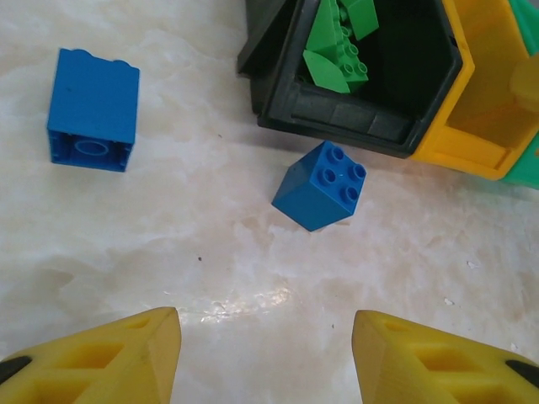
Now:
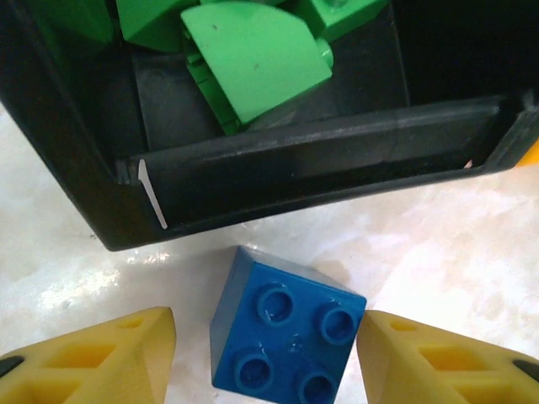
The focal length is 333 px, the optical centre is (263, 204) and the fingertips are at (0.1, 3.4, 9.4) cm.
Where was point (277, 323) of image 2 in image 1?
[339, 158]
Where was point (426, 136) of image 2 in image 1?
[384, 122]
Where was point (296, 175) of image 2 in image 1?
[333, 120]
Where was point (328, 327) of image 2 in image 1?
[356, 170]
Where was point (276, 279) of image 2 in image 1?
[336, 146]
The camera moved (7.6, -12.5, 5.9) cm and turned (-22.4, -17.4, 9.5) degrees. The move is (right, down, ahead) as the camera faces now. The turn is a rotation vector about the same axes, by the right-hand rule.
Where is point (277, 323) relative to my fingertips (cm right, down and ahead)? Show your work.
In image 1: (339, 158)
Lens distortion: small
With the camera's turn undone = (339, 158) rotated by (22.4, 17.4, -9.5) degrees = (458, -36)
Parallax in y = -36 - 323 = -359 px
Pixels from centre = -36 - 204 = -240 px
Depth = (focal length * move down - pixels from centre * move ahead) / parallax = (333 * (-12.5) - (-240) * 5.9) / (-359) = (-4162.5 - (-1416)) / (-359) = -2746.5 / (-359) = 7.7 cm
Right of the camera = (x - centre x) * depth / focal length = (277 - 263) * 7.7 / 333 = 0.3 cm
Down from the camera = (y - centre y) * depth / focal length = (323 - 204) * 7.7 / 333 = 2.8 cm
From the fingertips = (right, down, depth) - fingertips = (0.3, 2.8, 7.7) - (0.1, 3.4, 9.4) = (0.2, -0.6, -1.7) cm
If I closed now, would that point be between the fingertips? maybe
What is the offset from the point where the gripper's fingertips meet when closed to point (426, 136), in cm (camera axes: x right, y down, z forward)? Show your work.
In image 1: (384, 122)
Lens distortion: small
With the camera's turn undone = (384, 122) rotated by (22.4, 17.4, -9.5) degrees = (532, -120)
Parallax in y = -120 - 136 = -256 px
Pixels from centre = -120 - 204 = -324 px
Depth = (focal length * move down - pixels from centre * move ahead) / parallax = (333 * (-12.5) - (-324) * 5.9) / (-256) = (-4162.5 - (-1911.6)) / (-256) = -2250.9 / (-256) = 8.8 cm
Right of the camera = (x - centre x) * depth / focal length = (426 - 263) * 8.8 / 333 = 4.3 cm
Down from the camera = (y - centre y) * depth / focal length = (136 - 204) * 8.8 / 333 = -1.8 cm
From the fingertips = (right, down, depth) - fingertips = (4.3, -1.8, 8.8) - (0.1, 3.4, 9.4) = (4.2, -5.2, -0.6) cm
If I closed now, would that point be between the fingertips? no
